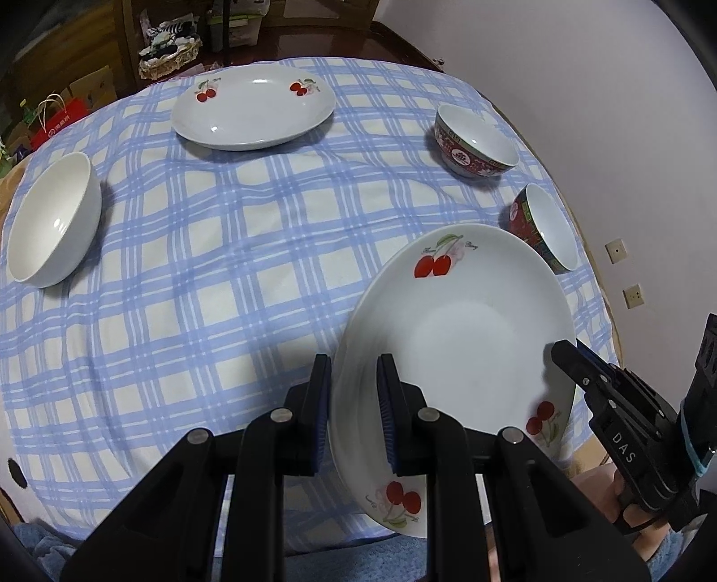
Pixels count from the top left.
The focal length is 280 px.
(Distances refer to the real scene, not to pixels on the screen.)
dist point [472, 476] to point [299, 439]: 0.050 m.
dist point [483, 116] to point [405, 384]: 0.482 m.
dist point [363, 506] to point [332, 370]: 0.071 m.
point [363, 506] depth: 0.102 m.
distance from camera to point [472, 476]: 0.053 m.
deeper of point [299, 439] and point [405, 384]: Point [405, 384].
distance from camera to point [379, 369]: 0.112 m.
